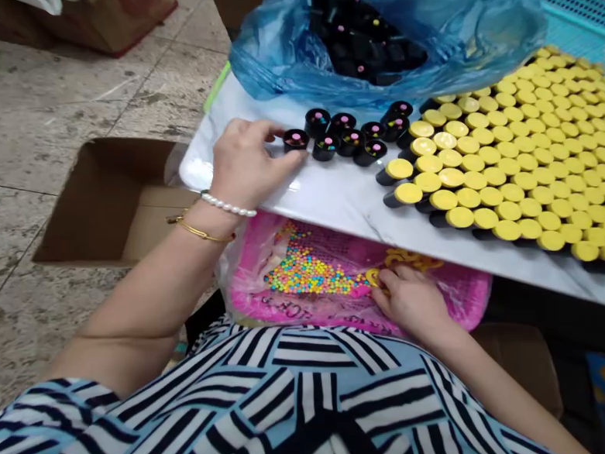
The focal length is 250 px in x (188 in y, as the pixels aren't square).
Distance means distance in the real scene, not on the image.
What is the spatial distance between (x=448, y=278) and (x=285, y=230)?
28.0 centimetres

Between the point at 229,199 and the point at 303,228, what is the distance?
200 millimetres

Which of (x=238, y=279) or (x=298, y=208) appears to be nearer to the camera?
(x=298, y=208)

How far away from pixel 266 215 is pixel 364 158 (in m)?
0.166

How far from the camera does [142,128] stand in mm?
1032

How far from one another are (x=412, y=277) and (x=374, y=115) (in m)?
0.319

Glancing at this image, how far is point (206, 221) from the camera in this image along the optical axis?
0.248 meters

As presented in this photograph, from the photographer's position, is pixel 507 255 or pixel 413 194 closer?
pixel 413 194

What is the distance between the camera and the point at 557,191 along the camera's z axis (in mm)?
297

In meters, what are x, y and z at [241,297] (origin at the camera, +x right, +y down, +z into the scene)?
(-0.079, 0.122, 0.354)

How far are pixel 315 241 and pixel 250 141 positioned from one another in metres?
0.251

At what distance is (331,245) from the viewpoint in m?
0.432

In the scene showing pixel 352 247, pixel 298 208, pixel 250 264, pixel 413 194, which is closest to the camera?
pixel 413 194

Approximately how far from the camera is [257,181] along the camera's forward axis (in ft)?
0.788

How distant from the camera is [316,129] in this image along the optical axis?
0.298 metres

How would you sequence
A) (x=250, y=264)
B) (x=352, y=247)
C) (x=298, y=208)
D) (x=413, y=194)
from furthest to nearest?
(x=352, y=247) → (x=250, y=264) → (x=298, y=208) → (x=413, y=194)

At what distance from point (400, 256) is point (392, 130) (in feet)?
0.882

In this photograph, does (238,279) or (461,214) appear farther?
(238,279)

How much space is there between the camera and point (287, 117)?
0.320m

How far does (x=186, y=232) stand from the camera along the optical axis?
0.827ft

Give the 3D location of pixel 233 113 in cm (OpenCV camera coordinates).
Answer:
(-9.1, -19.6, 31.8)

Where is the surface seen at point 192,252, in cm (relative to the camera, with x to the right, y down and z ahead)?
(-10.3, 3.1, 25.1)

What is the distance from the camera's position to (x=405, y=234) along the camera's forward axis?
311 mm
